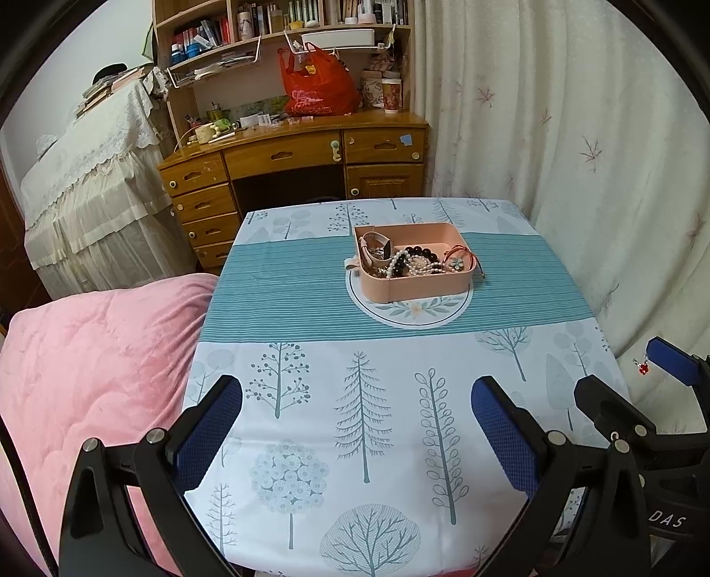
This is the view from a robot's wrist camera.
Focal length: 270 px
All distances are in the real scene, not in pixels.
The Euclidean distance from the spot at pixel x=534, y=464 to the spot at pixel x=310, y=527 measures 260mm.
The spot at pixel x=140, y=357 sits 493mm from the camera.
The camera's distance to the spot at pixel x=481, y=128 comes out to 622mm.
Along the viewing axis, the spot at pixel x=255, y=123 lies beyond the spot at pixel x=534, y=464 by 983mm.
